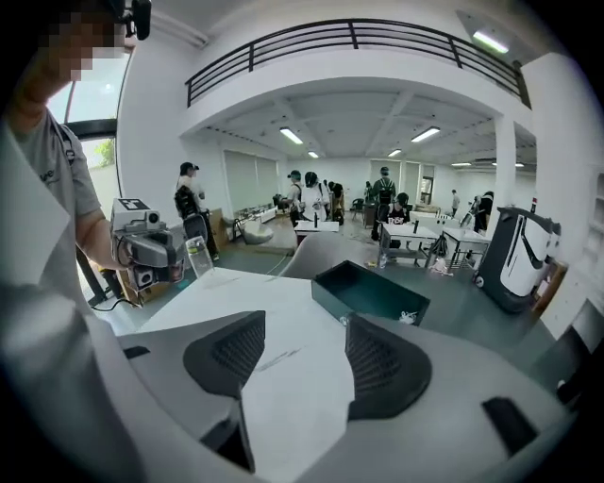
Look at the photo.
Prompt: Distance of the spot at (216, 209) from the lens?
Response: 3.06 metres

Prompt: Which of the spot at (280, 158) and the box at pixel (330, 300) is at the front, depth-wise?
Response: The box at pixel (330, 300)

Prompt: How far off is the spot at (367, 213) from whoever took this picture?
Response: 4.10 metres

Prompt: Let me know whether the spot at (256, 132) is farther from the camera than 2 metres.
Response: Yes

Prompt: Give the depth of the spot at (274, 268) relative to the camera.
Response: 1.94 metres

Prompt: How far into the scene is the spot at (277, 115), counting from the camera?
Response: 2.32 metres

